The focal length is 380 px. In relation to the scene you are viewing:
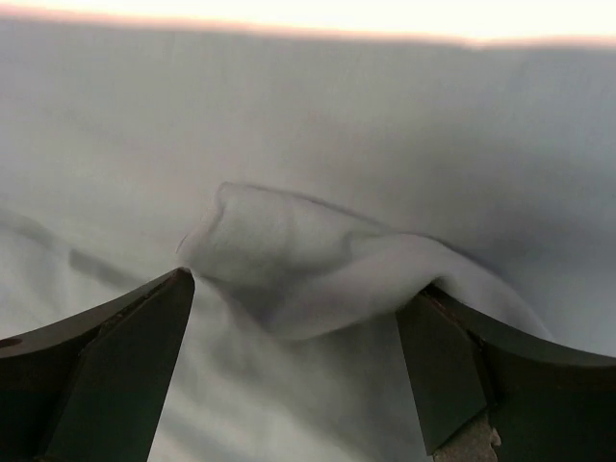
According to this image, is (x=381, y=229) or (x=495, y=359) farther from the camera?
(x=381, y=229)

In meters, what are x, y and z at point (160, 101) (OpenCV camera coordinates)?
(-0.070, -0.064, 0.177)

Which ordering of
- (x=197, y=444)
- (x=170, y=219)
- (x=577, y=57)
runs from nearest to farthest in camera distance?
(x=577, y=57)
(x=170, y=219)
(x=197, y=444)

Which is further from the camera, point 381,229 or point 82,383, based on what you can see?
point 381,229

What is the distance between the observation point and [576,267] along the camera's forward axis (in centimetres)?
13.5

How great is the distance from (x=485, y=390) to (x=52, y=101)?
0.236 metres

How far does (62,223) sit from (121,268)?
47 mm

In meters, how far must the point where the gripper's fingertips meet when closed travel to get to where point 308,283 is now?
0.012

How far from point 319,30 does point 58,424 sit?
15.1 centimetres

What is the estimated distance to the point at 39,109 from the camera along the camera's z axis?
8.02 inches

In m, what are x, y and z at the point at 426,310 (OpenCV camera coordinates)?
(0.036, 0.022, 0.113)

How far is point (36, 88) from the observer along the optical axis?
0.202 metres

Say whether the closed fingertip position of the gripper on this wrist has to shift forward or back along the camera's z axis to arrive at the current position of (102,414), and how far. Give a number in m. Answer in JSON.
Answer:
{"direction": "back", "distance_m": 0.063}

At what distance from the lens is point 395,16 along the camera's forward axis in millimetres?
139

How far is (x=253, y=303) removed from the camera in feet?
0.574

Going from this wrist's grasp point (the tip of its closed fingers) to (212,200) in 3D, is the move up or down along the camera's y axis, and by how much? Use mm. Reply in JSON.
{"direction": "up", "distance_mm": 34}

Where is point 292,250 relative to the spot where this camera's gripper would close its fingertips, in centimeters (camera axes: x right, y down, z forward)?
(0.0, -1.1, 0.6)

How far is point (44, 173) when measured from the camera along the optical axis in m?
0.212

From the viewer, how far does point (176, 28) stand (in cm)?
16.7

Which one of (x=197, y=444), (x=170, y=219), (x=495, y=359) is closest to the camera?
(x=495, y=359)

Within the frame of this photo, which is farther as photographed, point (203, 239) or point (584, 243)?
point (203, 239)

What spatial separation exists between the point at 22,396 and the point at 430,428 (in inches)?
3.93

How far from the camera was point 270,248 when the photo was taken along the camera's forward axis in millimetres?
159

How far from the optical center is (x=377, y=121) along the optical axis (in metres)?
0.148

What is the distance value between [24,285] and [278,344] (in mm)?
178

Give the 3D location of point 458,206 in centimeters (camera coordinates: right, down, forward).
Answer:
(5.8, -1.2, 14.4)

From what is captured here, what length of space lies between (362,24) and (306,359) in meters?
0.142
